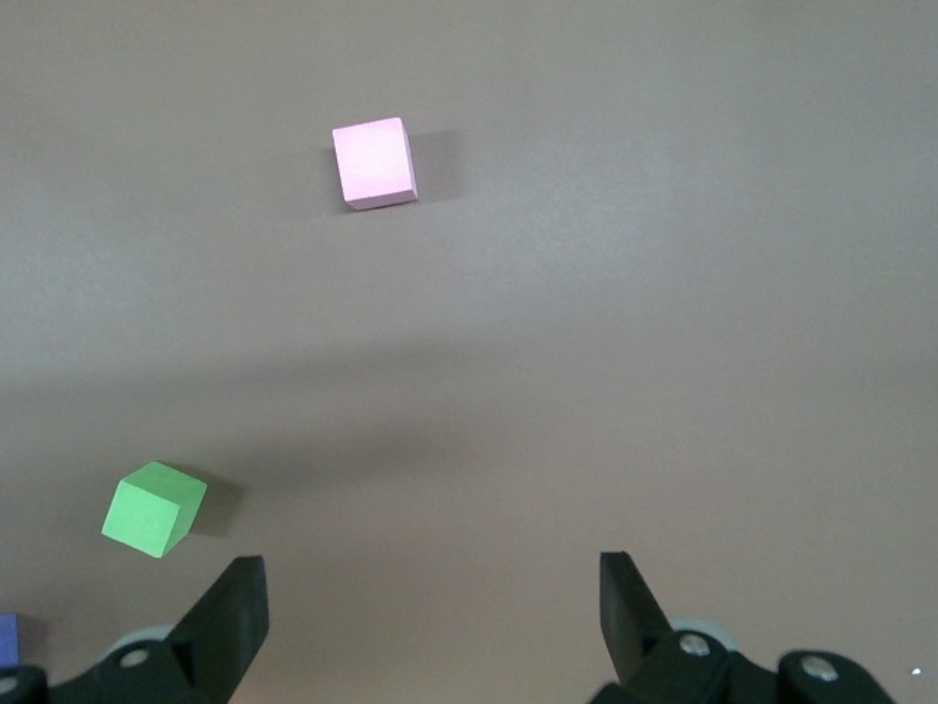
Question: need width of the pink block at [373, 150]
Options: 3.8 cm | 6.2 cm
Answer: 6.2 cm

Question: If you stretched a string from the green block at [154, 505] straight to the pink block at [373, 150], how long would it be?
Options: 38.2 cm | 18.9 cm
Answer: 38.2 cm

